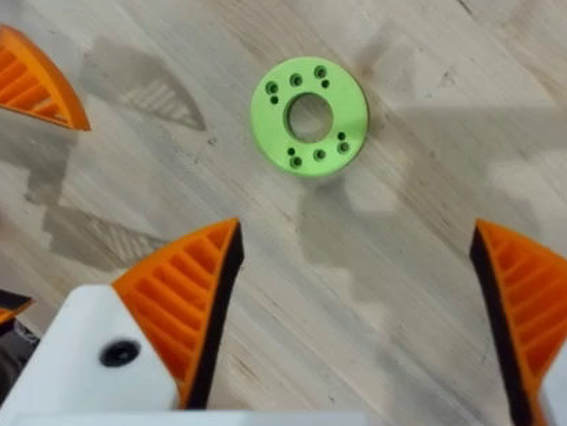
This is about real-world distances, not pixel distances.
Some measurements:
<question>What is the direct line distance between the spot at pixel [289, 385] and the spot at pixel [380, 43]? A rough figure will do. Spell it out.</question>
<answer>Twenty-nine centimetres</answer>
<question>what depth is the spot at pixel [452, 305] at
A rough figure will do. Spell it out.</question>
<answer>Forty centimetres</answer>
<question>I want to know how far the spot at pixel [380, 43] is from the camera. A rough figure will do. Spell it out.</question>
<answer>Thirty-eight centimetres</answer>
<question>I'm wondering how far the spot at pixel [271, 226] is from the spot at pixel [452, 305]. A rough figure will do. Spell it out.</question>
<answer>Sixteen centimetres</answer>
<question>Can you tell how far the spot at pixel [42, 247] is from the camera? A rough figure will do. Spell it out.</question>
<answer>Forty-six centimetres</answer>
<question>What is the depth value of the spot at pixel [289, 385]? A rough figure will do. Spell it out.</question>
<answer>Forty-four centimetres</answer>
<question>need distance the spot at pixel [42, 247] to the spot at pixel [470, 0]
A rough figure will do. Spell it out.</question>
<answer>Forty centimetres</answer>
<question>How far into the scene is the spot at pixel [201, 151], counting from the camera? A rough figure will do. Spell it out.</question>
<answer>Forty-two centimetres</answer>
